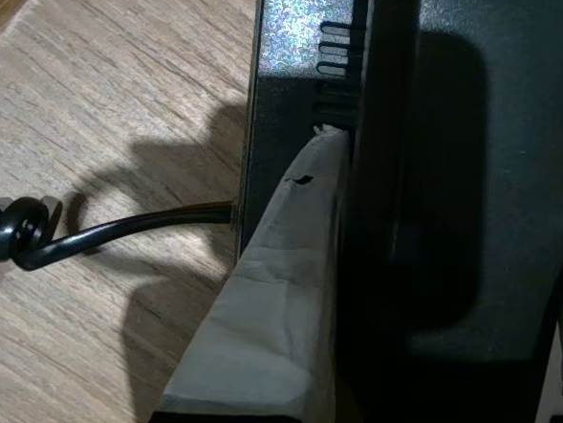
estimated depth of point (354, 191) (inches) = 3.7
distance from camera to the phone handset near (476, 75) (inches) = 3.4
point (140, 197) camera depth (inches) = 7.0
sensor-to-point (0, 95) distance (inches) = 6.9
